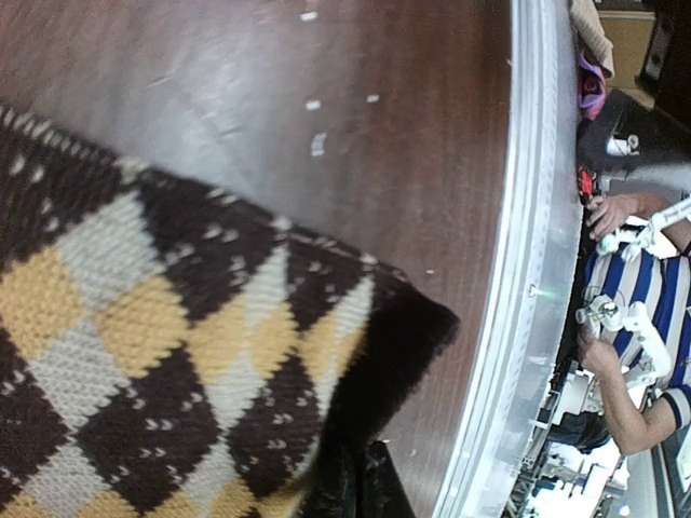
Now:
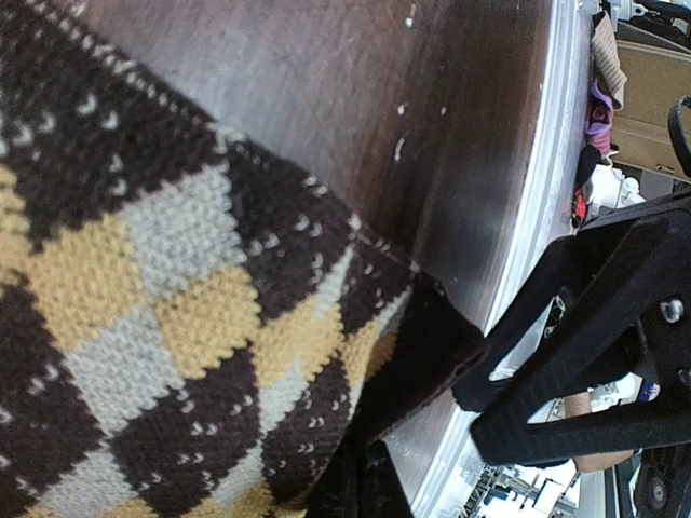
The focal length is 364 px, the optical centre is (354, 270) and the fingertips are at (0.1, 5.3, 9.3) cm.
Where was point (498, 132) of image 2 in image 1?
[457, 112]
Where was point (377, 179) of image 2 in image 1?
[293, 179]
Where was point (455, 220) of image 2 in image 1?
[416, 209]
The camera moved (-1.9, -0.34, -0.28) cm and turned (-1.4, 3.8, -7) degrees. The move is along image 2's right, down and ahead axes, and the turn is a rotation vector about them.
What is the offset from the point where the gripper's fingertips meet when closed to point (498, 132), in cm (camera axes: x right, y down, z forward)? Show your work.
In image 1: (457, 112)
Lens distortion: too large to triangulate
Depth ≈ 12.8 cm
Right of the camera ≈ 5.6 cm
Down from the camera ≈ -5.4 cm
Offset = (right, down, depth) - fingertips = (5.6, -5.4, 12.8) - (0.1, 5.3, 9.3) = (5.5, -10.7, 3.5) cm
Is that point where the fingertips would close? no
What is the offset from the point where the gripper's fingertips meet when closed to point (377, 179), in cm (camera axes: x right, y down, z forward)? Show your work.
In image 1: (293, 179)
Lens distortion: small
Without the rotation = (293, 179) rotated by (1.4, -3.8, 7) degrees = (280, 160)
Parallax in x = 280 - 377 = -97 px
Pixels from centre = 280 - 354 = -74 px
Depth = (focal length * move right - pixels from centre * move ahead) / parallax = (364 * (-1.9) - (-74) * (-0.28)) / (-97) = (-691.6 - 20.72) / (-97) = -712.32 / (-97) = 7.3 cm
Right of the camera = (x - centre x) * depth / focal length = (377 - 354) * 7.3 / 364 = 0.5 cm
Down from the camera = (y - centre y) * depth / focal length = (179 - 270) * 7.3 / 364 = -1.8 cm
Offset = (right, down, depth) - fingertips = (0.5, -1.8, 7.3) - (0.1, 5.3, 9.3) = (0.4, -7.1, -2.0) cm
Is that point where the fingertips would close? no
